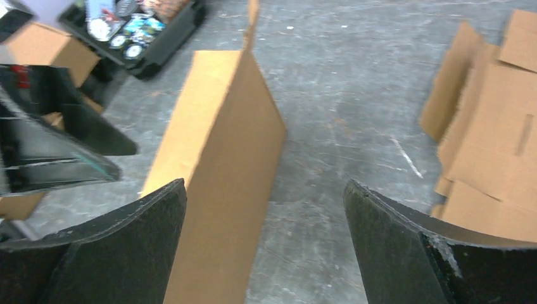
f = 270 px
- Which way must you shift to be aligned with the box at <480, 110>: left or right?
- Right
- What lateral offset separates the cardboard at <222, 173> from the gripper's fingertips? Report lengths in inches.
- 1.6 inches left
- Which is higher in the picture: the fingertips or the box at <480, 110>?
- The box at <480, 110>
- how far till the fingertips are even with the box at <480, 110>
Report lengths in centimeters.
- Approx. 18.5 centimeters
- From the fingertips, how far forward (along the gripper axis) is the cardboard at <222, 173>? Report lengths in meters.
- Approx. 0.067 meters
